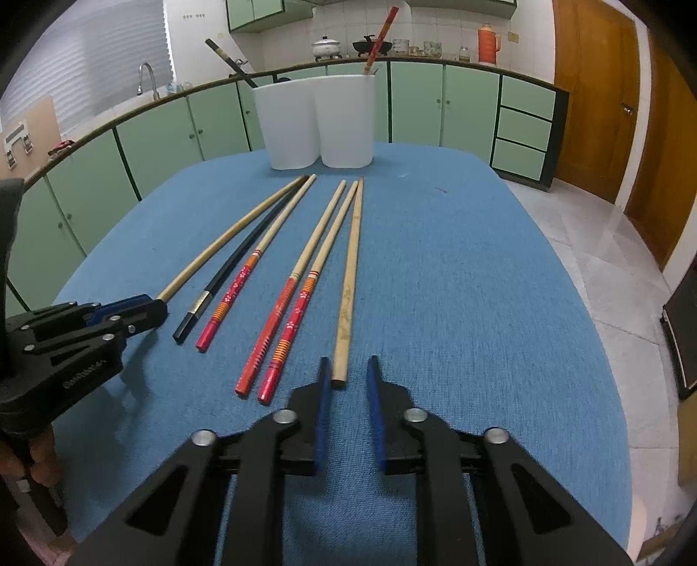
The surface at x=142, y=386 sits 12.0 cm from the camera.
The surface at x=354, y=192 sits 25.3 cm from the camera.
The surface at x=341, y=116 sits 25.7 cm from the camera.
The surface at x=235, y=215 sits 24.8 cm from the camera.
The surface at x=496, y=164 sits 145.7 cm from the camera.
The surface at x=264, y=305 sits 16.0 cm from the camera.
